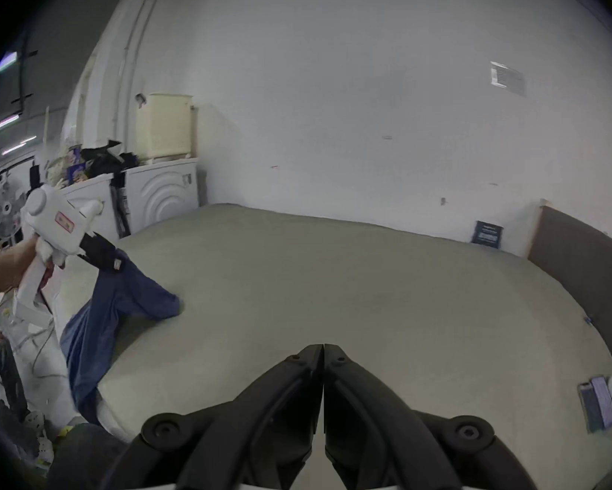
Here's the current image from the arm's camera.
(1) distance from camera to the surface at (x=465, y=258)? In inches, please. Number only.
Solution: 28.3
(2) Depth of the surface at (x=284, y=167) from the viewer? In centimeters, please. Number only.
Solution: 119.5
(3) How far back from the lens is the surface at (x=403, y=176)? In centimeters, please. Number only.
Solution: 97.0
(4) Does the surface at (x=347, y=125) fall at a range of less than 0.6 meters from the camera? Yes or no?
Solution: No
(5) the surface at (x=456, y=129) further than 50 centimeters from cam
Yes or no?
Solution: Yes
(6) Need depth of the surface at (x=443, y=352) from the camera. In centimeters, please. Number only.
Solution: 32.1
